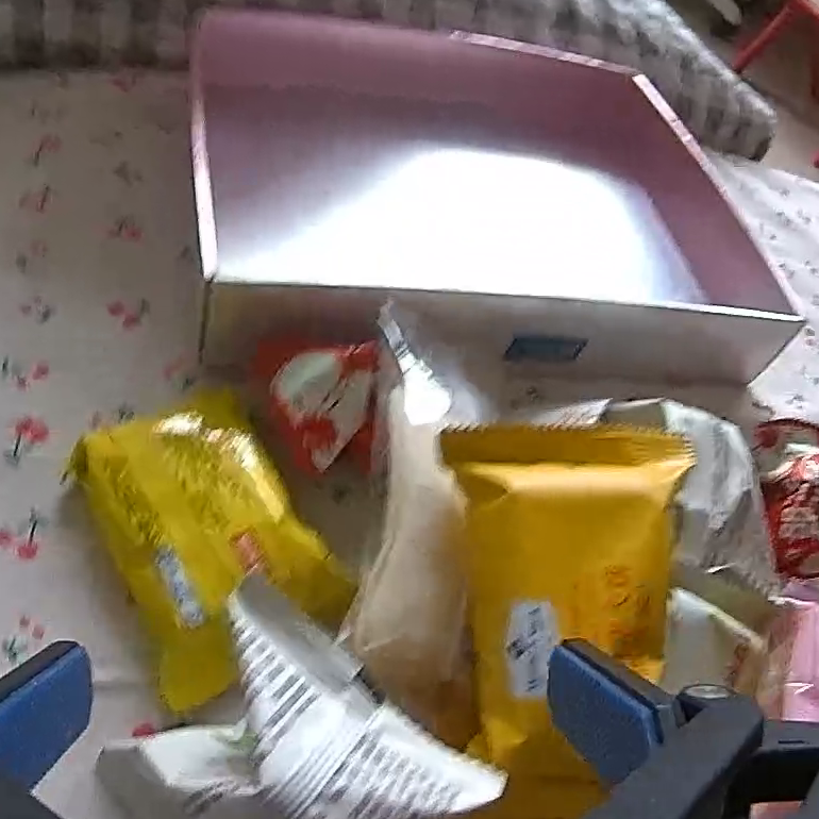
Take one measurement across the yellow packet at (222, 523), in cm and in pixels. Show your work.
True size ≈ 5.3 cm
Endpoints: (124, 580), (284, 488)
Size in the image = sqrt((284 - 124)^2 + (580 - 488)^2) = 185 px
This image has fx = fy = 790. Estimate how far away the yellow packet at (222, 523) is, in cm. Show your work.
Depth = focal length * true size / size in the image = 790 * 5.3 / 185 = 22.6 cm
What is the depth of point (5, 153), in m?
0.324
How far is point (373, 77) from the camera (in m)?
0.382
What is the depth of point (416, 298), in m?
0.252
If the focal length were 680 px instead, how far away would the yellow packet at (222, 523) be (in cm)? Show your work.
Depth = focal length * true size / size in the image = 680 * 5.3 / 185 = 19.5 cm
